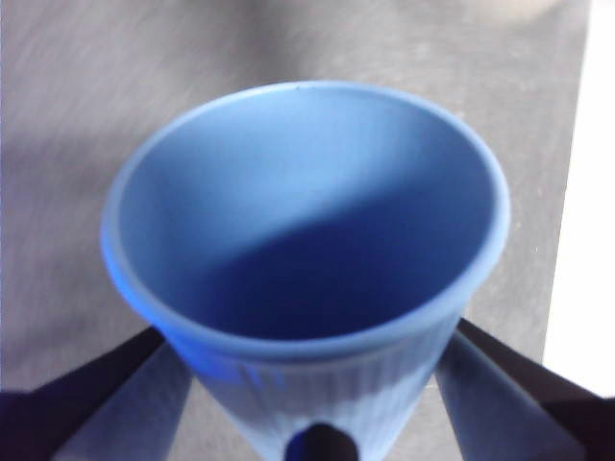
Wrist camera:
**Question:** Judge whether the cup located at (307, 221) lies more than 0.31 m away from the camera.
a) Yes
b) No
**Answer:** b) No

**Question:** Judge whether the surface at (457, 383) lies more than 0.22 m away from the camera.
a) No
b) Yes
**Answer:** a) No

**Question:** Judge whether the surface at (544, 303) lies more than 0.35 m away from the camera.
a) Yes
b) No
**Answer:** a) Yes

